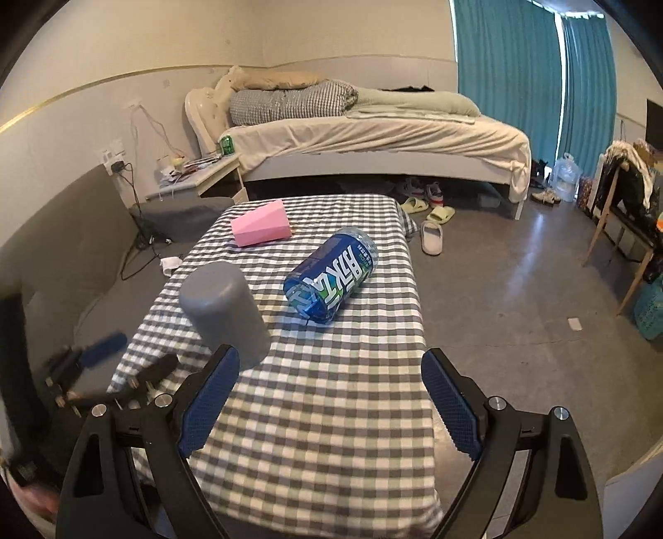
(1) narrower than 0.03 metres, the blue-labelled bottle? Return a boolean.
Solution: False
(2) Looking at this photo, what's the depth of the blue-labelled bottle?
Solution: Roughly 0.253 metres
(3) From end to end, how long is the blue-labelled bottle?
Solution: Roughly 0.124 metres
